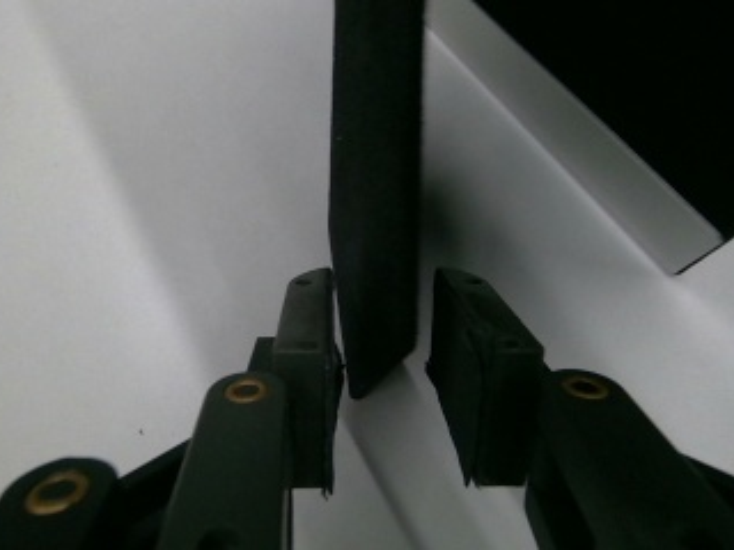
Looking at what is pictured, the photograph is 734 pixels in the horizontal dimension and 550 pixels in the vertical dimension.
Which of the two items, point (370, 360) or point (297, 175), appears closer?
point (370, 360)

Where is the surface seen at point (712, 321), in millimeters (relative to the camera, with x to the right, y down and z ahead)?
(87, 12, 130)

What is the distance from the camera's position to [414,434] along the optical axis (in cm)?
11.9

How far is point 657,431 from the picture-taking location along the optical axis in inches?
2.47

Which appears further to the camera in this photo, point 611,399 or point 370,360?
point 370,360

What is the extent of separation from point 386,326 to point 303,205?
63mm

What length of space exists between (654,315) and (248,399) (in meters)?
0.110

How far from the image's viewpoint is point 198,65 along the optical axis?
0.157 m

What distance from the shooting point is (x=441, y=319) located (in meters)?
0.095

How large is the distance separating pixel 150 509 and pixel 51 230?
105 millimetres

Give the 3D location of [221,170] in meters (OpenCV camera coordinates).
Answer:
(-0.043, -0.030, 0.143)

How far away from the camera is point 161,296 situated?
12.8 centimetres

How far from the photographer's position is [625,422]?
6.4 cm

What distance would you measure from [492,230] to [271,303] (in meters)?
0.063

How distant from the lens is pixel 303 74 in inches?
6.18

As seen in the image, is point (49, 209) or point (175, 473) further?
point (49, 209)

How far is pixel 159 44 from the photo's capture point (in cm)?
16.0
